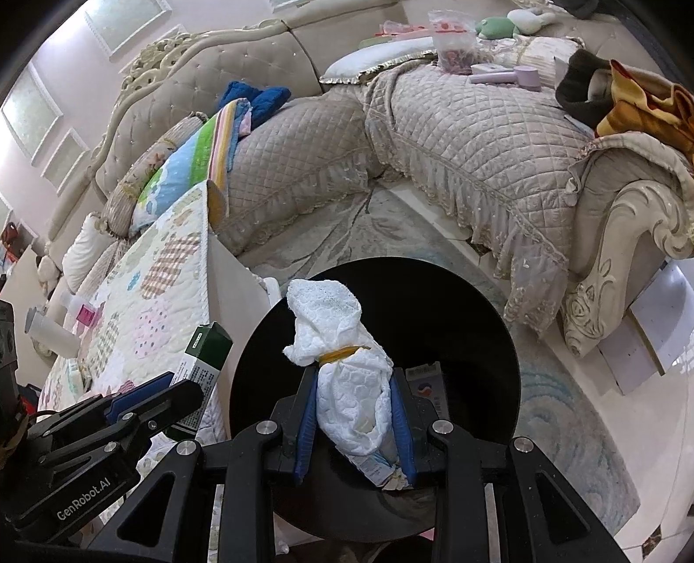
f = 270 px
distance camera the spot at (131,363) 23.8 centimeters
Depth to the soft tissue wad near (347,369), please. 10.6 centimeters
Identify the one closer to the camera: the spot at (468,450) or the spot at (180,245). the spot at (468,450)
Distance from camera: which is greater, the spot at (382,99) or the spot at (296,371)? the spot at (382,99)
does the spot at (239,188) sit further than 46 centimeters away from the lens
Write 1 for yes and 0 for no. 1
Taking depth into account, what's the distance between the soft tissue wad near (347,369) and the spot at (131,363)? 29.8 centimeters
